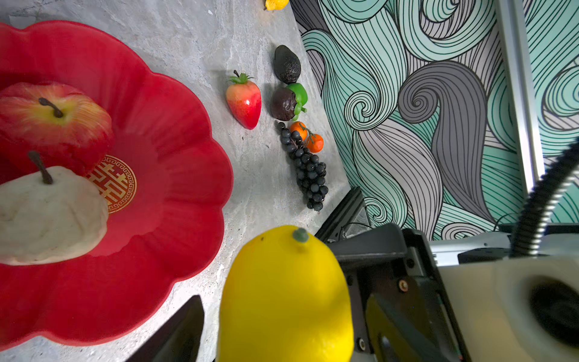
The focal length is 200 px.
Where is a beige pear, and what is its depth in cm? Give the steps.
Location: (53, 216)
Opposite edges: (54, 166), (54, 262)
Span in pixels = 262 - 166 = 96 px
Actual span ≈ 6.1 cm
Distance = focal length × actual span / span in pixels = 200 × 6.1 / 96 = 12.7 cm
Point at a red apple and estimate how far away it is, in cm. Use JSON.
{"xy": [53, 121], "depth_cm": 14.7}
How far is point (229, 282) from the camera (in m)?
0.09
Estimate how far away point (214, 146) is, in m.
0.27
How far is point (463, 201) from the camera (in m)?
0.57
